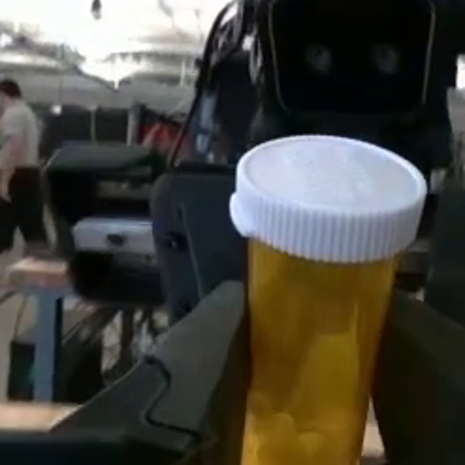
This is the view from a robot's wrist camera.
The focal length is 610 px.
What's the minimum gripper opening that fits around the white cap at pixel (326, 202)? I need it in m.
about 0.025 m
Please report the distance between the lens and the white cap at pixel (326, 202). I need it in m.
about 0.079 m
